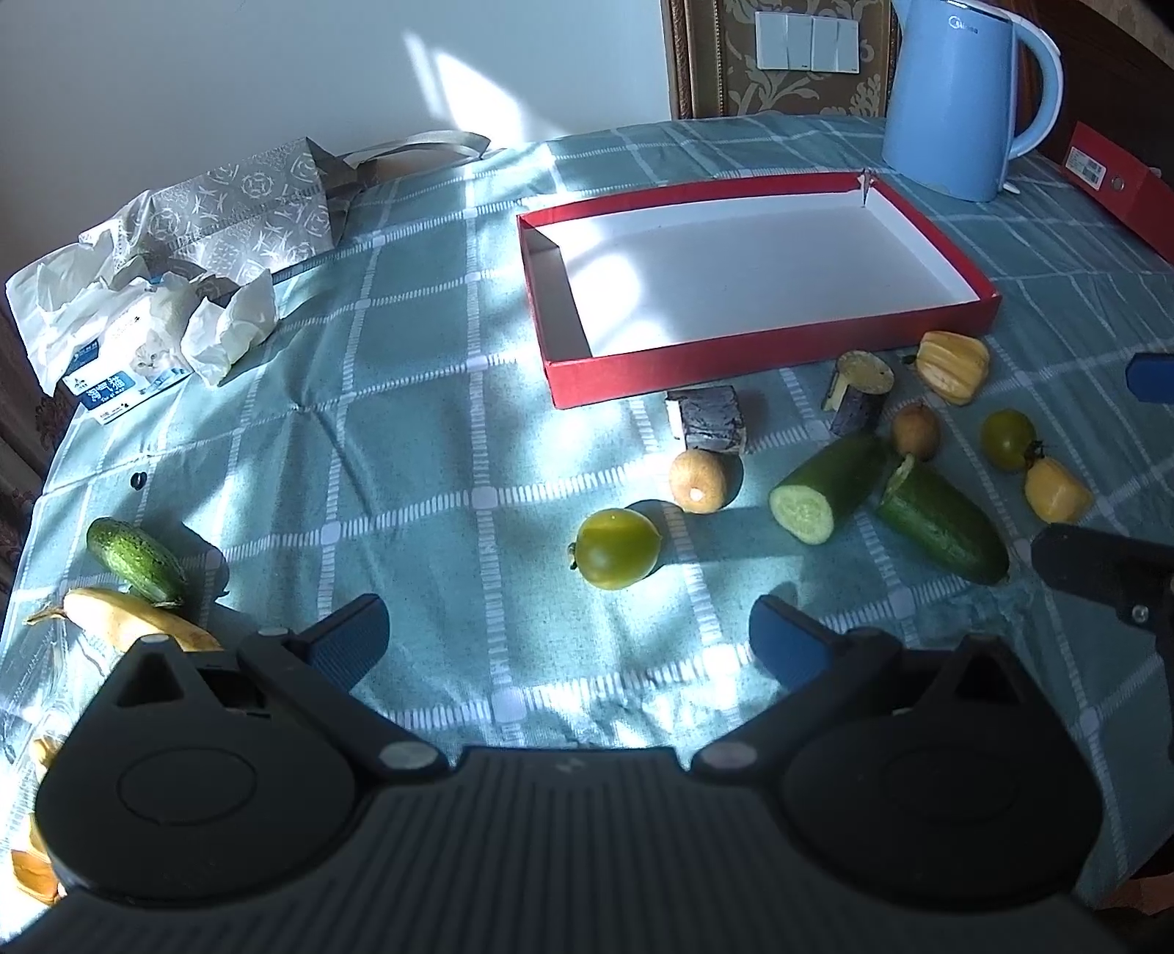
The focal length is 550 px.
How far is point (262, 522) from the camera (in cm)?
28.4
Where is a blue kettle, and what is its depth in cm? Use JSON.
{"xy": [954, 96], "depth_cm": 35.0}
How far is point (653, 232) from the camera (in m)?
0.399
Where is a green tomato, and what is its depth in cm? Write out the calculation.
Position in the image: (617, 549)
Opposite edges: (576, 537), (657, 562)
Size in the image = √((657 − 576)² + (562 − 537)²) = 85 px
Real size ≈ 3.5 cm
Depth = focal length × real size / size in the image = 550 × 3.5 / 85 = 22.6 cm
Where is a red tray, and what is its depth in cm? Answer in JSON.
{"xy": [756, 353], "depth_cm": 28.2}
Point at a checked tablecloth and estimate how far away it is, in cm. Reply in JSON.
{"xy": [412, 412], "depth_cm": 31.6}
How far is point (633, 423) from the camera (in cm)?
29.1
